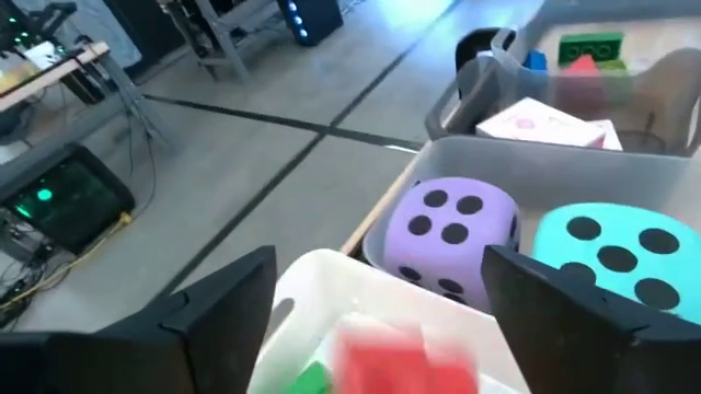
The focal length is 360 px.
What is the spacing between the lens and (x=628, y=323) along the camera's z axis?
0.061 metres

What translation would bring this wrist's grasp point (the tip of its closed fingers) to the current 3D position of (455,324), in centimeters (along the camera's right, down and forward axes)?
(5.3, 5.7, 10.7)

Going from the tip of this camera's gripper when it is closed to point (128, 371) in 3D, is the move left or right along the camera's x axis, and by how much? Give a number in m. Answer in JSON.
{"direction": "left", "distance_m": 0.039}

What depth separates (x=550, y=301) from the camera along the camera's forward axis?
0.251 ft

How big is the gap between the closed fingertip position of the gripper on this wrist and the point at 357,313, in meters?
0.209

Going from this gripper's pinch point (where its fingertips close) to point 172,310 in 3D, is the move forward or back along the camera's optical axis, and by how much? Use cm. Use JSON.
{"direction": "back", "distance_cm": 4.4}

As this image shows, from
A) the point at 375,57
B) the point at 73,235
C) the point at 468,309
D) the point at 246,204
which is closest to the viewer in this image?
the point at 468,309

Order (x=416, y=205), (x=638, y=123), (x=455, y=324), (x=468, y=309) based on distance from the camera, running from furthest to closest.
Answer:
(x=638, y=123), (x=416, y=205), (x=455, y=324), (x=468, y=309)

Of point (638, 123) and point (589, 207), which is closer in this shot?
point (589, 207)

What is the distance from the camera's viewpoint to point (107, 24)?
11.783ft

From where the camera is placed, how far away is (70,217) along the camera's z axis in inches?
82.16

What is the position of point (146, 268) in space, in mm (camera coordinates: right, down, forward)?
(-1067, 355, 1817)

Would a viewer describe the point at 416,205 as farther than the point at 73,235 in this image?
No

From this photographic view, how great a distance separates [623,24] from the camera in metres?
0.476

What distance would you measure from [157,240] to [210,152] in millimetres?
766

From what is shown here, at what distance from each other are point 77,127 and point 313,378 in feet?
8.734

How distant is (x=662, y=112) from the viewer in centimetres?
31.4

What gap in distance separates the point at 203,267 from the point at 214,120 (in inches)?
61.54

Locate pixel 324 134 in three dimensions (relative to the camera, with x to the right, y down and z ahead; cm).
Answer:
(-17.1, -40.2, 216.3)

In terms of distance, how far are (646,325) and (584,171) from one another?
0.228 m

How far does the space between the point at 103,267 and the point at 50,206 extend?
1.667 ft

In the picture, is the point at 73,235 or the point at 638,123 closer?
the point at 638,123

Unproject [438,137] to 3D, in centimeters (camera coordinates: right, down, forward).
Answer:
(7.4, -5.4, 30.6)

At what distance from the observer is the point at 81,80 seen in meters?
2.346

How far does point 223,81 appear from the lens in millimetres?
3407

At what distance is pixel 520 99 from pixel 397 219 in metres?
0.248

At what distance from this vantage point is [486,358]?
0.725 ft
